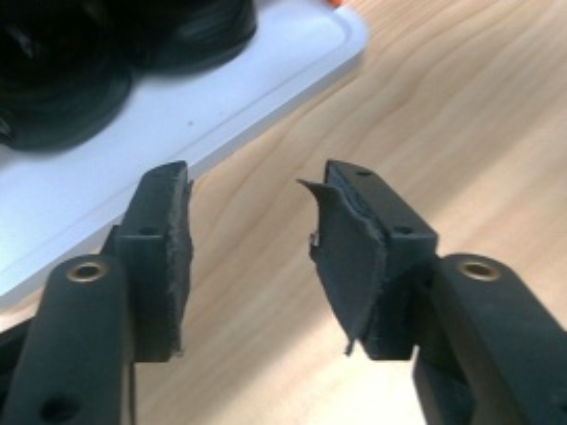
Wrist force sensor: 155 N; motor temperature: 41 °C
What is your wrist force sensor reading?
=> My wrist force sensor reads 155 N.
From the camera's point of view, which is nearer: the point at 340,184 or the point at 449,84?
=> the point at 340,184
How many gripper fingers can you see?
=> I can see two gripper fingers.
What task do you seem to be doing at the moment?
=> I can't tell what the task is, since my gripper is just open and empty over the surface.
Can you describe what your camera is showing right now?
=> My two dark gripper fingers with worn, peeling pads are open above a light wood-grain surface, with shiny black objects on a pale tray-like surface at the upper left.
